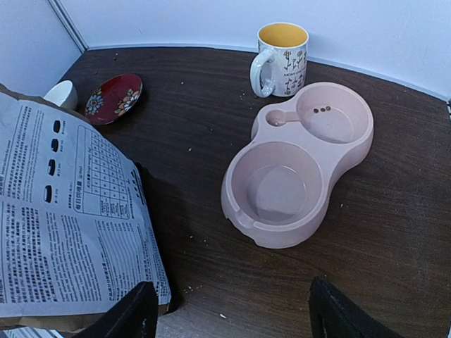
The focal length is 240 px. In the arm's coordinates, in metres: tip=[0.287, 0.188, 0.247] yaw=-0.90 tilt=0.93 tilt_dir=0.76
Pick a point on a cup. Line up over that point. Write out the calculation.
Cup: pixel (279, 66)
Where the gripper would land: (255, 291)
Error right in the picture: about 0.066 m
Error up in the picture: about 0.327 m
Picture right, in the arm's axes = (cos(yaw), sin(yaw)) = (cos(-0.90), sin(-0.90)) = (0.622, -0.783)
Picture up, in the arm's axes = (-sin(yaw), cos(yaw)) = (0.783, 0.622)
Move = error right * picture right + error up * picture up = 0.066 * (0.622, -0.783) + 0.327 * (0.783, 0.622) = (0.297, 0.152) m
Goal = tip + move = (0.287, 0.188) + (0.297, 0.152) = (0.584, 0.340) m
Distance to move = sqrt(0.297^2 + 0.152^2) = 0.334 m
Lined up to begin with (within 0.02 m)? 0.334 >= 0.02, so no
